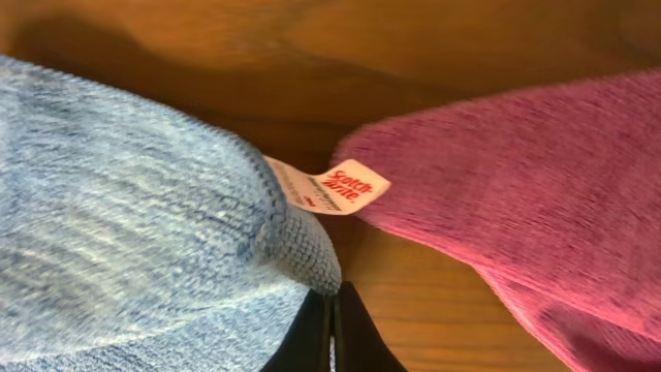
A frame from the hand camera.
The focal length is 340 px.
Length of the straight line joining the white tag at 333,186 and the surface at 32,189? No need to be exact. Not visible? Then just say "can't see it".
=> 131 mm
how far away is the surface at 507,249 from the camera in this shot
No need to be exact.
=> 126 mm
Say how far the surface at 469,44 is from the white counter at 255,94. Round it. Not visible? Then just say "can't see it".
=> can't see it
